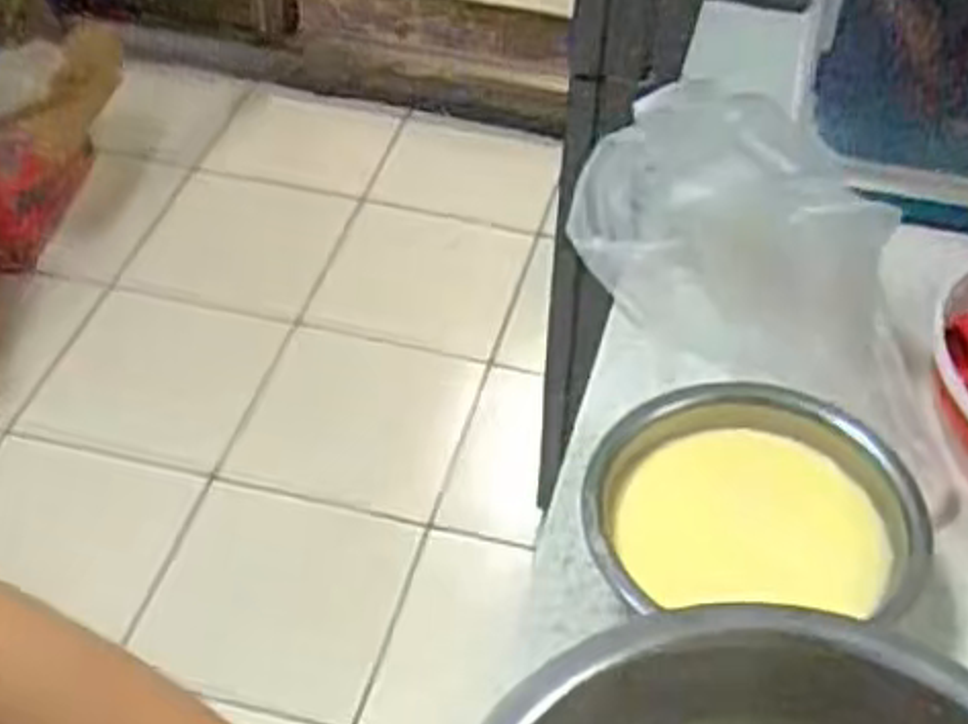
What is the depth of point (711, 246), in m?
0.719
